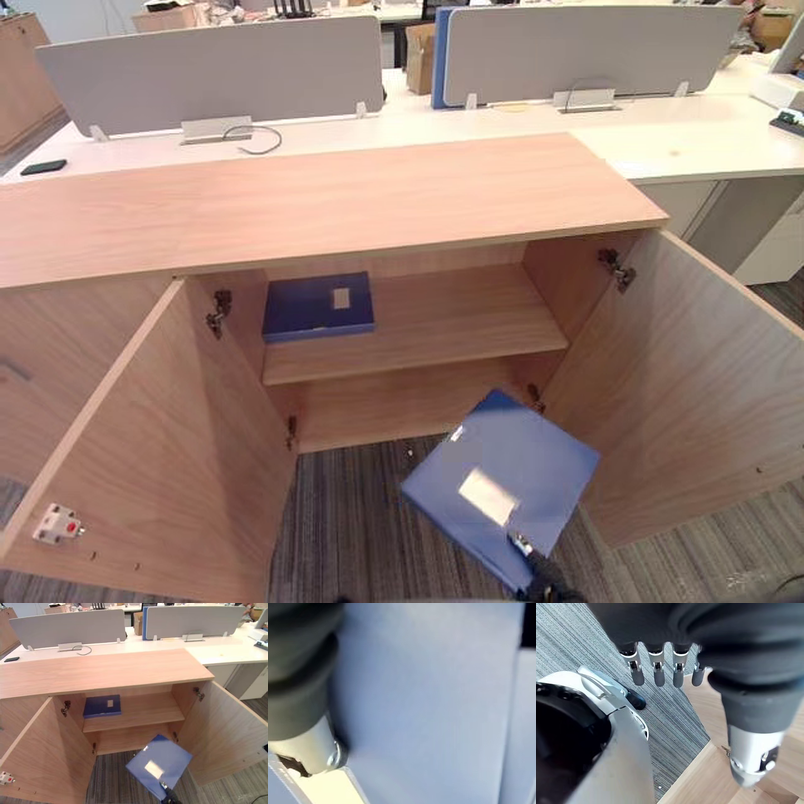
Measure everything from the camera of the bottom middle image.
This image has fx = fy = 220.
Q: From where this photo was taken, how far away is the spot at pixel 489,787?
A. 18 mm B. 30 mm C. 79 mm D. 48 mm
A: C. 79 mm
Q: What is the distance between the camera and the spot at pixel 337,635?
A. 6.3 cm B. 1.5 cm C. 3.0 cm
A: A. 6.3 cm
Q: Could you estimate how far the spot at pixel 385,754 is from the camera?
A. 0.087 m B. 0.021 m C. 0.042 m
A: A. 0.087 m
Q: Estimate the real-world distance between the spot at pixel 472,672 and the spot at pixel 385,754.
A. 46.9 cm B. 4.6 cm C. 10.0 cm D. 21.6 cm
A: B. 4.6 cm
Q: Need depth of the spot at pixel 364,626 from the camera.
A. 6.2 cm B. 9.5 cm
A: A. 6.2 cm
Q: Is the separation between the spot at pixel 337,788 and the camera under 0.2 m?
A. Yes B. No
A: A. Yes
